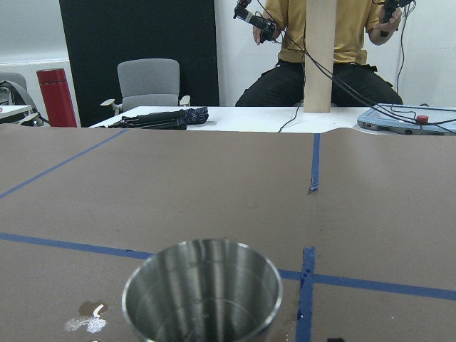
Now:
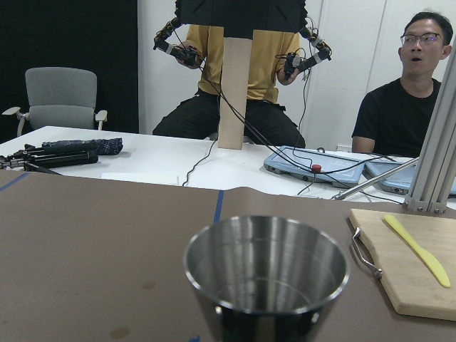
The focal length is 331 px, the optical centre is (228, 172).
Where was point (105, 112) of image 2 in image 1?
[188, 97]
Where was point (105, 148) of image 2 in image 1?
[192, 117]
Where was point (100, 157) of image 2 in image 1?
[188, 126]
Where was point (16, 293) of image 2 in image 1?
[125, 210]
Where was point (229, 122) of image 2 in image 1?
[315, 83]
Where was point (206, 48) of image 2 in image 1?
[286, 15]
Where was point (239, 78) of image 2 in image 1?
[325, 33]
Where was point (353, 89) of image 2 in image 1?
out of view
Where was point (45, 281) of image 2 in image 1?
[151, 202]
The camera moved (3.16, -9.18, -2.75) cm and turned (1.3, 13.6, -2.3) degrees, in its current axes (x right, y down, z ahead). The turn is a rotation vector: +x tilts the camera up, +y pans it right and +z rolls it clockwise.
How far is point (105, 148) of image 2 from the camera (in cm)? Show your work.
Same point in image 1: (192, 117)
Lens distortion: small
Corrected for the turn = (192, 117) rotated by (-1.3, -13.6, 2.3) degrees = (111, 119)
Parallax in y = 119 - 148 = -29 px
Pixels from centre = 119 - 172 = -53 px
Depth = (focal length * move down - pixels from centre * move ahead) / parallax = (331 * (-9.18) - (-53) * (-2.75)) / (-29) = (-3038.58 - 145.75) / (-29) = -3184.33 / (-29) = 109.8 cm
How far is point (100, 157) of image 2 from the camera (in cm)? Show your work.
Same point in image 1: (188, 126)
Lens distortion: small
Corrected for the turn = (188, 126) rotated by (-1.3, -13.6, 2.3) degrees = (106, 128)
Parallax in y = 128 - 157 = -29 px
Pixels from centre = 128 - 172 = -44 px
Depth = (focal length * move down - pixels from centre * move ahead) / parallax = (331 * (-9.18) - (-44) * (-2.75)) / (-29) = (-3038.58 - 121) / (-29) = -3159.58 / (-29) = 109.0 cm
